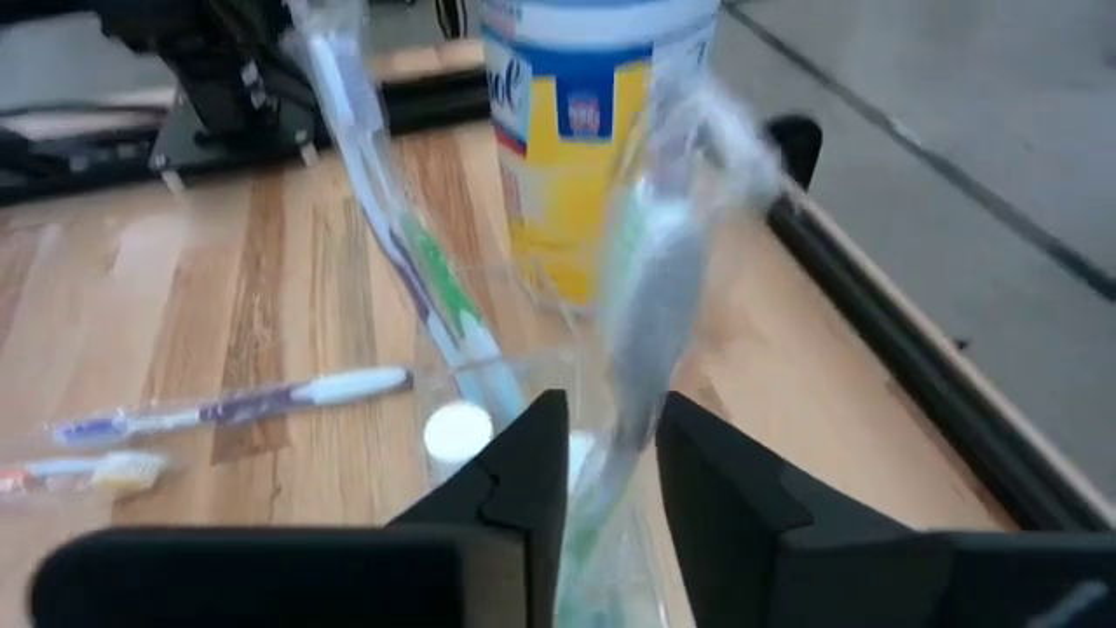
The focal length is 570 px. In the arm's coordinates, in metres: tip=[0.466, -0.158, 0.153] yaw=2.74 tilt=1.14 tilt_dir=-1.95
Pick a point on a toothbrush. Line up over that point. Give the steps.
Toothbrush: at (107, 430)
Going straight down, the gripper lands: below the picture
Error right in the picture ≈ -0.255 m
Error up in the picture ≈ 0.101 m
Picture right, in the arm's axes = (cos(yaw), sin(yaw)) = (cos(2.74), sin(2.74)) = (-0.920, 0.391)
Picture up, in the arm's axes = (-sin(yaw), cos(yaw)) = (-0.391, -0.920)
Move = error right × picture right + error up × picture up = -0.255 × (-0.920, 0.391) + 0.101 × (-0.391, -0.920) = (0.195, -0.193) m
Target = tip + move = (0.466, -0.158) + (0.195, -0.193) = (0.661, -0.351) m
Distance to move = √(0.195² + (-0.193)²) = 0.274 m
Lined up to begin with (within 0.02 m)? 0.274 ≥ 0.02, so no
